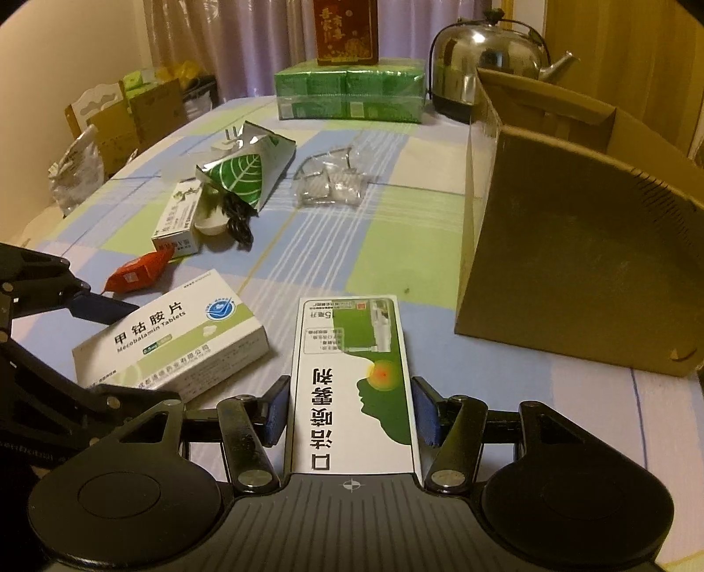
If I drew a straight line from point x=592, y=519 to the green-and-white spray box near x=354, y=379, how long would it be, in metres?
approx. 0.098 metres

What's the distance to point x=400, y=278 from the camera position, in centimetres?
approx. 23.8 centimetres

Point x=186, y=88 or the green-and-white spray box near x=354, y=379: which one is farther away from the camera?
point x=186, y=88

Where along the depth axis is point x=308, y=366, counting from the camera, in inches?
approx. 5.1 inches

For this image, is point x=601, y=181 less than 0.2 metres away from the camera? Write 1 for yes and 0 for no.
1

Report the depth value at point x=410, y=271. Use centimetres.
approx. 24.4 centimetres

